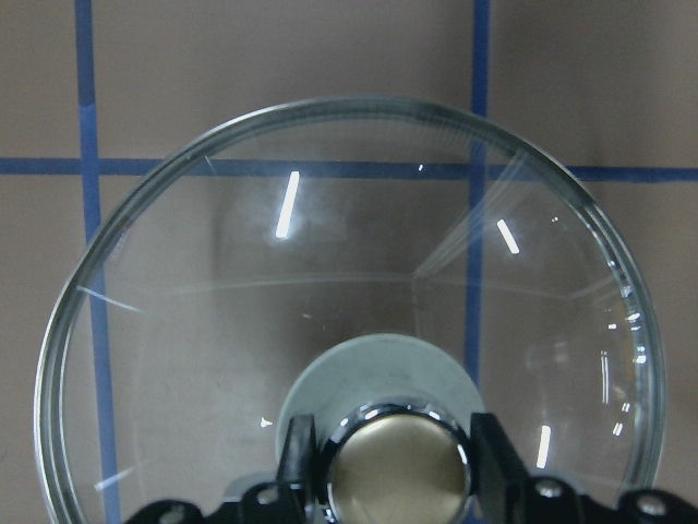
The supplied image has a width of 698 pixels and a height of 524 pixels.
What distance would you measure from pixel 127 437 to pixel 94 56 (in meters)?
0.23

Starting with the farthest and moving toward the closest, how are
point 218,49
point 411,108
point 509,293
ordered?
point 509,293
point 218,49
point 411,108

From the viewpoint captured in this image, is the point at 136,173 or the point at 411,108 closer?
the point at 411,108

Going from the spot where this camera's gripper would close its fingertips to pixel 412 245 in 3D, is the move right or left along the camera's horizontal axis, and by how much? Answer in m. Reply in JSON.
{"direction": "right", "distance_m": 0.025}

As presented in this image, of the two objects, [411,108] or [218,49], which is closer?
[411,108]

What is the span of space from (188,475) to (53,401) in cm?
17.1

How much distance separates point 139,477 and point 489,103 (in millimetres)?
324

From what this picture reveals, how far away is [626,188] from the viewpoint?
1.049 feet

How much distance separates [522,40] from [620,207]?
12.1cm

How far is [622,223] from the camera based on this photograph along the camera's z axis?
323 mm

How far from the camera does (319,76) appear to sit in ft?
0.99

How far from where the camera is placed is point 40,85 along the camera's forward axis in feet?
0.97

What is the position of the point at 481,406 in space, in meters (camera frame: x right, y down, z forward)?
(0.046, 0.052, 0.181)

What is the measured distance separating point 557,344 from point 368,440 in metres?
0.23

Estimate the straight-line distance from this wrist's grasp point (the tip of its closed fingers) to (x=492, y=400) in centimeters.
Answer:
19.1

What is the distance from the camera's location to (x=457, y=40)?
302 mm

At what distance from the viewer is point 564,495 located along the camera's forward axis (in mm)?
109

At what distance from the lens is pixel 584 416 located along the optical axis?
1.104ft

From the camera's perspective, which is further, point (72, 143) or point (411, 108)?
point (72, 143)

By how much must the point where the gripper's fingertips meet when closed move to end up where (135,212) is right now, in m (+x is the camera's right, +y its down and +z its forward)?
(-0.094, -0.077, 0.029)

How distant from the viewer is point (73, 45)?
29.2cm

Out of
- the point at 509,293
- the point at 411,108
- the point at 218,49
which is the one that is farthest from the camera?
the point at 509,293

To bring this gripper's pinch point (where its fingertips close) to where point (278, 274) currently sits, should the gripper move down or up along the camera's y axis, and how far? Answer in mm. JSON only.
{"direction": "up", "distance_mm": 50}

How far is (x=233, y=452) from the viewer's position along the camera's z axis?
32.5 cm

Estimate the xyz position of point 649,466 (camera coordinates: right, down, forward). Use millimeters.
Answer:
(123, 85, 208)

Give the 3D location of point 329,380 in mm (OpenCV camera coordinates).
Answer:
(-8, 39, 164)

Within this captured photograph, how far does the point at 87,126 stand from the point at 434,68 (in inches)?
8.25
